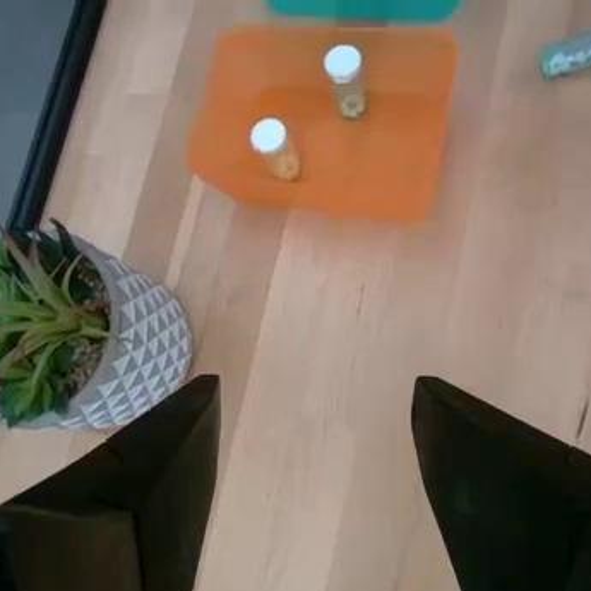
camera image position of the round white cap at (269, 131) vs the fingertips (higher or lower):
higher
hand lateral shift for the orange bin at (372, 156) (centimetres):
8 to the right
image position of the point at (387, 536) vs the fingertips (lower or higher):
lower
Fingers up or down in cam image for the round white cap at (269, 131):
up
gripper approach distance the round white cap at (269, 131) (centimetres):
34
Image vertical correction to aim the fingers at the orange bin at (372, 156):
up
